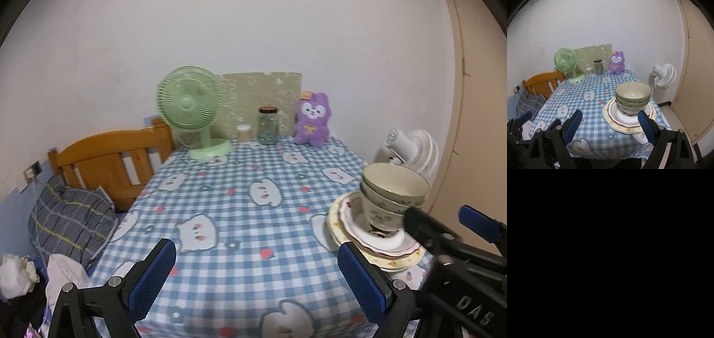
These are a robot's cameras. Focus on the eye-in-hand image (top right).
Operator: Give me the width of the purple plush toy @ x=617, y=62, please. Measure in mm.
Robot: about 126 millimeters
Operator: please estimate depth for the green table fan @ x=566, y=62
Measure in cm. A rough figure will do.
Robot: about 52 centimeters
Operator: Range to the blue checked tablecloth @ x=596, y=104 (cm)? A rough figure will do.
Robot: about 41 centimeters
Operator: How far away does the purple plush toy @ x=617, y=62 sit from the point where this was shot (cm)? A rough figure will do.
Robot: about 68 centimeters
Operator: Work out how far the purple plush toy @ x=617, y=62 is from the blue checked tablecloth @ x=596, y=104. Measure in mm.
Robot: about 434 millimeters
